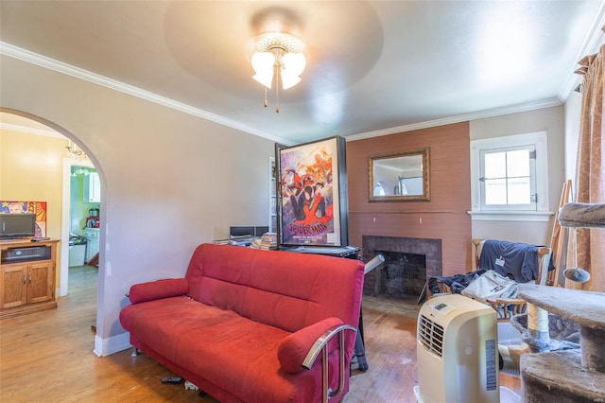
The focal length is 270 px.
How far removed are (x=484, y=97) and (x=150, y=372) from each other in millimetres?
4176

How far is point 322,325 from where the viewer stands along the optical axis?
5.38 feet

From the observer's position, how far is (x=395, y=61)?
2.22 m

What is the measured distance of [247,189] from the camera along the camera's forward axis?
4000 mm

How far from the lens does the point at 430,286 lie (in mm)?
3367

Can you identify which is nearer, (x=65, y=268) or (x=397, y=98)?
(x=397, y=98)

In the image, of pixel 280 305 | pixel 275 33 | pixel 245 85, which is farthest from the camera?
pixel 245 85

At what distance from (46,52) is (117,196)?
123cm

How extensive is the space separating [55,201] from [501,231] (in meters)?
6.29

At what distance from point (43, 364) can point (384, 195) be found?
4200 mm

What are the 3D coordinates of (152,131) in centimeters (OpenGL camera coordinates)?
(-160, 75, -291)

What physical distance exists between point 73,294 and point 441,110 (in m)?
6.02

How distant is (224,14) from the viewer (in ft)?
5.54

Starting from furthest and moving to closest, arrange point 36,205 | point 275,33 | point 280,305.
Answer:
point 36,205
point 280,305
point 275,33

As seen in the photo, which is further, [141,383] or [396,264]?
[396,264]

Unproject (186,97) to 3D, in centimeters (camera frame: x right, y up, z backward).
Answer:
(-127, 113, -298)

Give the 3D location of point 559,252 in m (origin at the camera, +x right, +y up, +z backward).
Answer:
(2.56, -0.51, -2.72)

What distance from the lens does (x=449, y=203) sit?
362 centimetres

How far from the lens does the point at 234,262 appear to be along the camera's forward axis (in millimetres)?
2670

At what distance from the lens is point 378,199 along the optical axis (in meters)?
4.20

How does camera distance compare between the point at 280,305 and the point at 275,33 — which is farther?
the point at 280,305

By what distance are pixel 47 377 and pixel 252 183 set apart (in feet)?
9.35

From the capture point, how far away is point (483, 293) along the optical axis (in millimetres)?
2596
